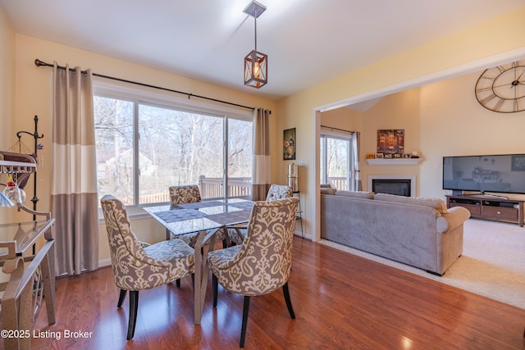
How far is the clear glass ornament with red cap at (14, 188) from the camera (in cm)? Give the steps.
Opposite edges: (8, 175), (25, 200)
True span: about 19.6 cm
Span in the image = sqrt((25 - 8)^2 + (200 - 175)^2) = 30 px
Focal length: about 220 px
Depth = focal length * true span / span in the image = 220 * 19.6 / 30 = 143.7 cm
